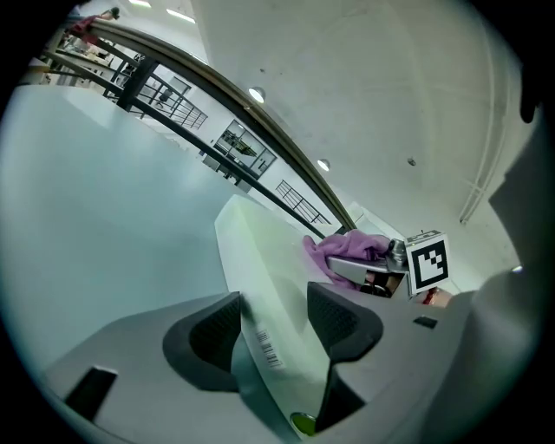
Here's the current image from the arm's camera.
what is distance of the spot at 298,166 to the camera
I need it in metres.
0.55m
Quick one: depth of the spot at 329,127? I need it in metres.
3.34m
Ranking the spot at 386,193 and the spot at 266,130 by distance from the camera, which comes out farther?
the spot at 386,193
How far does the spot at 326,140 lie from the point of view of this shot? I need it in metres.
4.03m
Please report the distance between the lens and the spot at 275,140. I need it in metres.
0.46m
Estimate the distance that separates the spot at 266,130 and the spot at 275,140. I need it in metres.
0.05m
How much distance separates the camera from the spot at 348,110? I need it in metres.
2.39m
